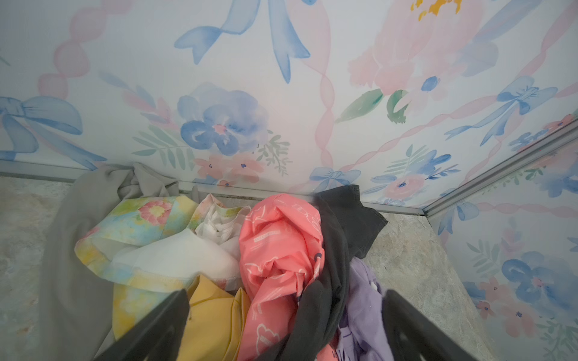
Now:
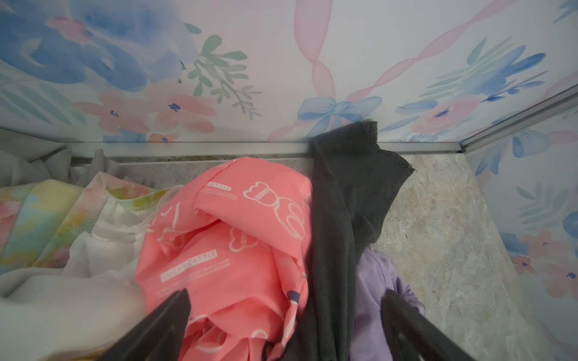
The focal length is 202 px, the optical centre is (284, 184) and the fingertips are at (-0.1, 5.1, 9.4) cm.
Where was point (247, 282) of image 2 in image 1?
[295, 245]
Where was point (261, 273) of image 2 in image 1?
[301, 244]
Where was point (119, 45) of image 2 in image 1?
[235, 135]
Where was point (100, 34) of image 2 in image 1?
[230, 131]
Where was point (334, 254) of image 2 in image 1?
[337, 246]
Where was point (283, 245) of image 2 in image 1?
[311, 232]
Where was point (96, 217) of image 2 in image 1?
[204, 217]
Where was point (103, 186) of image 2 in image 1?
[212, 201]
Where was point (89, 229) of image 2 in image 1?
[204, 221]
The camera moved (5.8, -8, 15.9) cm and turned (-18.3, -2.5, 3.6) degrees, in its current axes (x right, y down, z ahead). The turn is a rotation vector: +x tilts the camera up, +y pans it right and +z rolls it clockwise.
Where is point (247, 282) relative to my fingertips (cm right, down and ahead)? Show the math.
In image 1: (295, 245)
Lens distortion: small
Without the rotation = (295, 245) rotated by (18.3, 2.5, -3.6) degrees = (305, 178)
Disparity in y = 178 - 282 = -104 px
Pixels from centre = 178 - 184 = -6 px
Depth = (focal length * move down - pixels from centre * move ahead) / disparity = (202 * (-8) - (-6) * 15.9) / (-104) = (-1616 - (-95.4)) / (-104) = -1520.6 / (-104) = 14.6 cm
Right of the camera: about -2.7 cm
Down from the camera: about 6.6 cm
Offset = (right, down, depth) - fingertips = (-2.7, 6.6, 14.6) - (-0.1, 5.1, 9.4) = (-2.6, 1.5, 5.2) cm
Between the fingers? no
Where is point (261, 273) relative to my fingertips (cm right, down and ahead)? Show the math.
In image 1: (301, 244)
Lens distortion: small
Without the rotation = (301, 244) rotated by (18.3, 2.5, -3.6) degrees = (311, 177)
Disparity in y = 177 - 273 = -96 px
Pixels from centre = 177 - 184 = -7 px
Depth = (focal length * move down - pixels from centre * move ahead) / disparity = (202 * (-8) - (-7) * 15.9) / (-96) = (-1616 - (-111.3)) / (-96) = -1504.7 / (-96) = 15.7 cm
Right of the camera: about -1.8 cm
Down from the camera: about 6.5 cm
Offset = (right, down, depth) - fingertips = (-1.8, 6.5, 15.7) - (-0.1, 5.1, 9.4) = (-1.7, 1.4, 6.3) cm
Between the fingers? no
